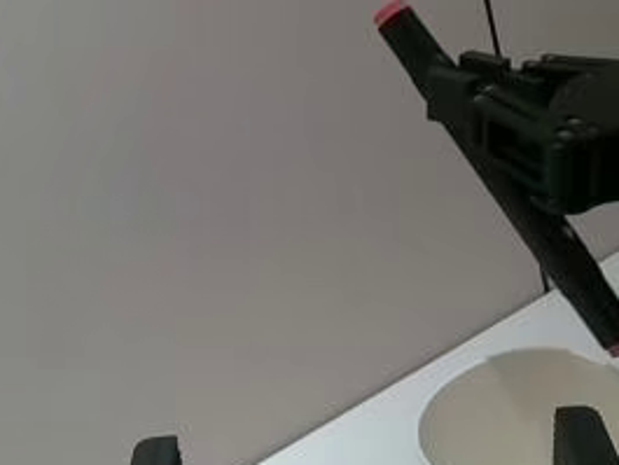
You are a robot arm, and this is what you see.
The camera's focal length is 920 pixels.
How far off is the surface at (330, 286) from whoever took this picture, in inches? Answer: About 21.8 in from the camera.
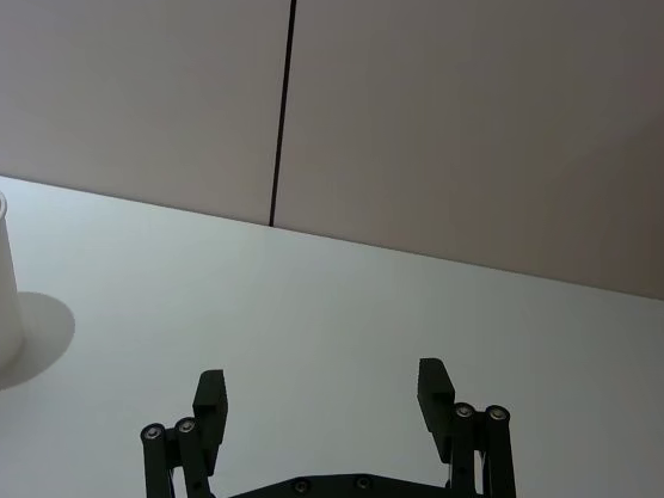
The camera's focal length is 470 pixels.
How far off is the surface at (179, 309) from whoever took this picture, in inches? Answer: About 15.0 in from the camera.
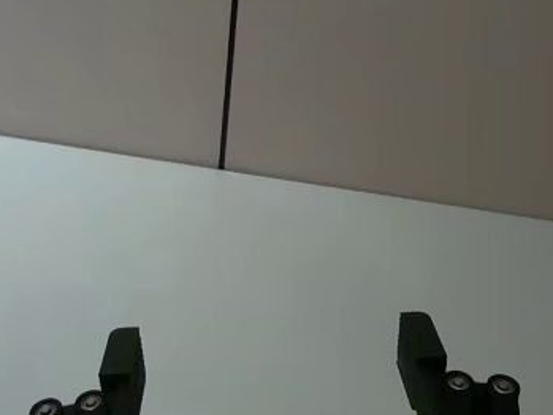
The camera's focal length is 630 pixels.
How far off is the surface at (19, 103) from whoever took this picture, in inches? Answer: About 19.4 in from the camera.
